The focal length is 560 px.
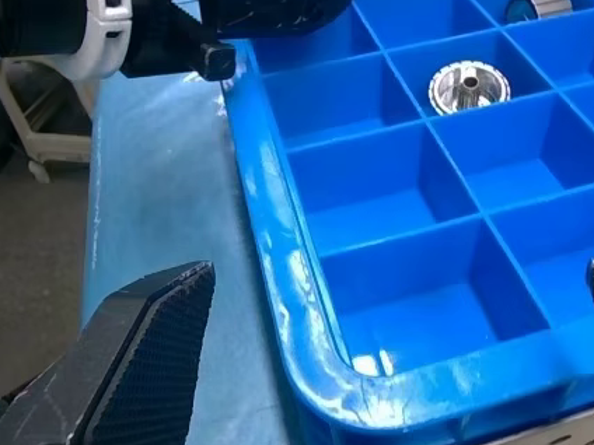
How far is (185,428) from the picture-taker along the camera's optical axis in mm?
88

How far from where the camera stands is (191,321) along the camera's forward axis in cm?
9.3

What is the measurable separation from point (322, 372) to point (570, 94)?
0.160 m

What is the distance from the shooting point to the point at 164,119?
310 mm

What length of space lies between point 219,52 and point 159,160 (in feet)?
0.353

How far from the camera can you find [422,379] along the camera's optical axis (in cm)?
11.9

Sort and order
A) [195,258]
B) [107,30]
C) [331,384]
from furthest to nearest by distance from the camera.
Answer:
[195,258]
[107,30]
[331,384]

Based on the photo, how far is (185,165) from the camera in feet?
0.927

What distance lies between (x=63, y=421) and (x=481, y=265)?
0.152 meters

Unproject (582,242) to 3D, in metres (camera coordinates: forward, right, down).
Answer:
(0.199, 0.107, 0.008)

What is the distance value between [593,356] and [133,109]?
0.272m

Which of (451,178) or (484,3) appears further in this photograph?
(484,3)

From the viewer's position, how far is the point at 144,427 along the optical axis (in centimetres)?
7.3

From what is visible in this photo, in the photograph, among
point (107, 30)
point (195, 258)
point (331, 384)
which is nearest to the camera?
point (331, 384)

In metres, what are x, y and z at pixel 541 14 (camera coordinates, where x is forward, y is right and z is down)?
(0.250, 0.115, -0.098)

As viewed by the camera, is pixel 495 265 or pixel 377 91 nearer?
pixel 495 265

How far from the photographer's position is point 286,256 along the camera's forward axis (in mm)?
147

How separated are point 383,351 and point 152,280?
11.9cm

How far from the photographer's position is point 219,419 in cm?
19.2

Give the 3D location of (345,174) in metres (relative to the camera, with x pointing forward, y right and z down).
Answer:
(0.221, 0.019, -0.019)

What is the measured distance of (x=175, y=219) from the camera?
0.260m

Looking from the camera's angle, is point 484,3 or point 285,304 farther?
point 484,3
